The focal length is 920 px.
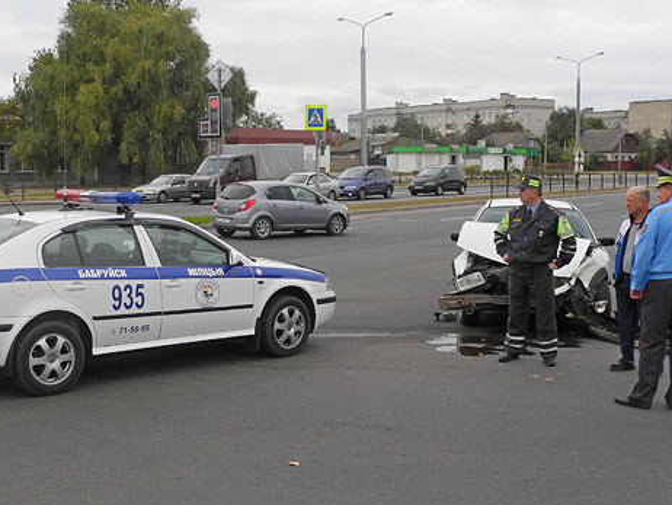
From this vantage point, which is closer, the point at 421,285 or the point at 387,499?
the point at 387,499

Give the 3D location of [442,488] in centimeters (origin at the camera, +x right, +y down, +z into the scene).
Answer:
(61, 134, 526)

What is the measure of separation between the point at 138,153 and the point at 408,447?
47.9 metres

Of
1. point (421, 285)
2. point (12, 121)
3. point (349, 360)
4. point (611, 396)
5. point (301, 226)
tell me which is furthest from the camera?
point (12, 121)

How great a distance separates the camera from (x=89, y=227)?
25.3 ft

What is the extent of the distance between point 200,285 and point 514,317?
9.89ft

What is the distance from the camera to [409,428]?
6.50 m

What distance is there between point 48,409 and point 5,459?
118 cm

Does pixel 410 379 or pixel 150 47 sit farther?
pixel 150 47

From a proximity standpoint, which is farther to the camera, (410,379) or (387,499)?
(410,379)

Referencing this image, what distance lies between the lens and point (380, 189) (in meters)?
46.4

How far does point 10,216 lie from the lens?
8.12 metres

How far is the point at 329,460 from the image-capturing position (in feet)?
18.8

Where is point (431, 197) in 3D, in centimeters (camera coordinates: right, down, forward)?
(479, -279, 4644)

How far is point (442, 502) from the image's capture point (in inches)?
198

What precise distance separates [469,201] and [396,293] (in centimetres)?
2856

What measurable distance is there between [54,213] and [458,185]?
136ft

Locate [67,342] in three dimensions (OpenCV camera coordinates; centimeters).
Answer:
(-215, 72, 730)

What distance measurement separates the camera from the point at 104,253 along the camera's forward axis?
7.66 m

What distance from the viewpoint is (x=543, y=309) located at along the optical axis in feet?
28.2

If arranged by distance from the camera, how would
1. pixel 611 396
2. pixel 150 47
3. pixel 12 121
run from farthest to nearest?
pixel 12 121
pixel 150 47
pixel 611 396

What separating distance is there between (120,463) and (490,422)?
267 cm

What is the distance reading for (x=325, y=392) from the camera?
7577mm
